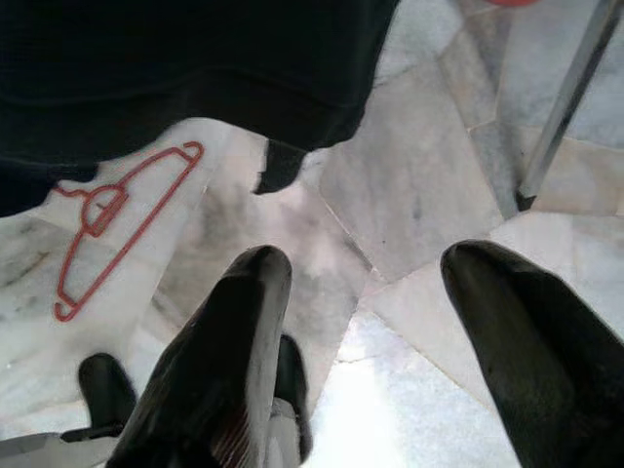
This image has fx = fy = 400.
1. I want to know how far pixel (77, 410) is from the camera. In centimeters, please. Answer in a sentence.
The z-distance from the camera to pixel (77, 410) is 62.9 cm.
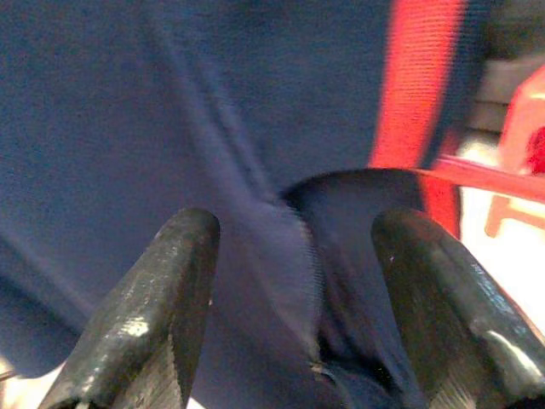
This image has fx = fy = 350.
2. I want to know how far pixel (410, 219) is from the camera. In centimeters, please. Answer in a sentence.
The z-distance from the camera to pixel (410, 219) is 8.6 cm.
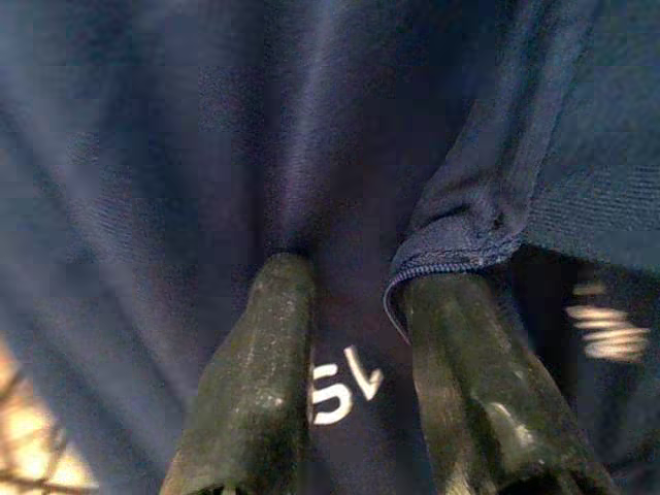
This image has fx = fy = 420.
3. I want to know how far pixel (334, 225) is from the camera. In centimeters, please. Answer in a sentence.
The z-distance from the camera to pixel (334, 225) is 9.9 cm.
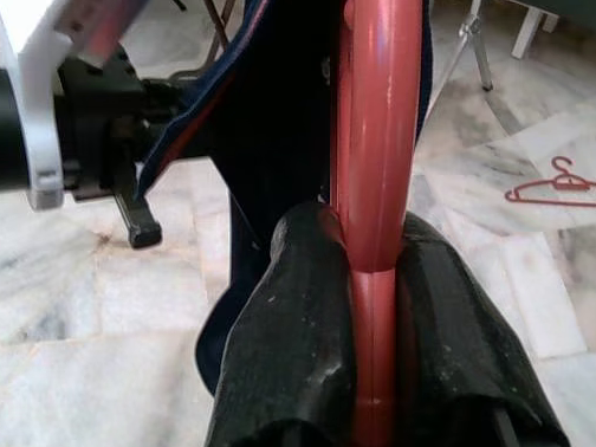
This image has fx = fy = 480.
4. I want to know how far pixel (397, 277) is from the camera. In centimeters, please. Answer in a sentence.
The z-distance from the camera to pixel (397, 277) is 7.0 cm.
